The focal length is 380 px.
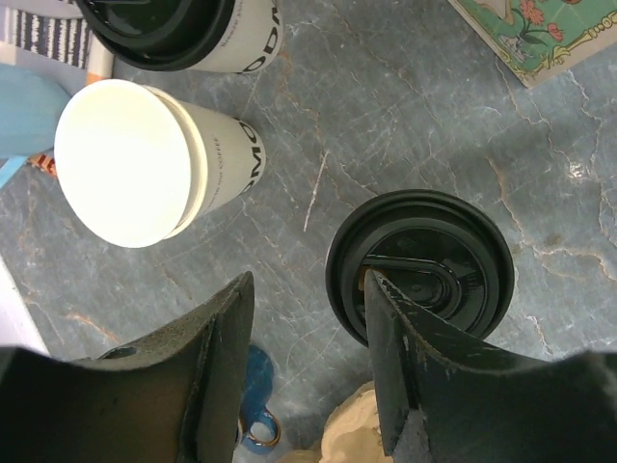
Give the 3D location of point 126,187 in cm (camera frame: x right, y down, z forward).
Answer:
(-10.2, -2.5, 20.6)

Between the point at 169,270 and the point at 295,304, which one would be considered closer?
the point at 295,304

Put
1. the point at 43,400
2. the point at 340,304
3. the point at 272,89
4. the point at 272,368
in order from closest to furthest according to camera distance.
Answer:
the point at 43,400, the point at 340,304, the point at 272,89, the point at 272,368

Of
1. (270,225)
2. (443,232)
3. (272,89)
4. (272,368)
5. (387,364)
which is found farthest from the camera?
(272,368)

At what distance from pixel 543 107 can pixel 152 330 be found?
1.310 ft

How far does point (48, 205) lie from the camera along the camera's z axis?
0.397 m

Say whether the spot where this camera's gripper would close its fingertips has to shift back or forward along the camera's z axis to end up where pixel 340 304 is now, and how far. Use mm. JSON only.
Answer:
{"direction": "forward", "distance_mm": 42}

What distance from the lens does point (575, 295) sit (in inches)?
10.60

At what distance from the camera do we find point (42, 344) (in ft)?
1.492

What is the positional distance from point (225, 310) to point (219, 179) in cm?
14.1

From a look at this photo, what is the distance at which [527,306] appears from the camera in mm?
280

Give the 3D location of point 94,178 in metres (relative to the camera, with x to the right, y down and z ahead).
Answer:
(-0.124, -0.030, 0.212)

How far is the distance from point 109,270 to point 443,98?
1.173 ft

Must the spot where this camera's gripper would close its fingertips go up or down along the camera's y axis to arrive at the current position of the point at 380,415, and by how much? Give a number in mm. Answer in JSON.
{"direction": "down", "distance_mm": 38}

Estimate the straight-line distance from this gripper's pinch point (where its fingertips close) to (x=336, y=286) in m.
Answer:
0.043

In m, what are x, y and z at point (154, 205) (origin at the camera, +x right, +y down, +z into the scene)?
(-0.086, -0.014, 0.202)

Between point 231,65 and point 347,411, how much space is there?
0.259 meters

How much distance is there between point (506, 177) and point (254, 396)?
258 millimetres

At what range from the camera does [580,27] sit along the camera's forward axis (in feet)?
0.480

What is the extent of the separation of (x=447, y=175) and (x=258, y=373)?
227 millimetres

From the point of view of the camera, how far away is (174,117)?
0.189m

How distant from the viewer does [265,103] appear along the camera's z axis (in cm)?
30.2

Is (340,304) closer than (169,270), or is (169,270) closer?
(340,304)

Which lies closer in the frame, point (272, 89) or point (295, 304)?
point (272, 89)

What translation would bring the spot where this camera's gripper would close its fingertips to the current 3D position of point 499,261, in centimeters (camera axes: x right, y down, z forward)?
(8.5, -0.6, 2.0)

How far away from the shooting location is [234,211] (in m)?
0.333

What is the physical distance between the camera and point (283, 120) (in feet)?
0.988
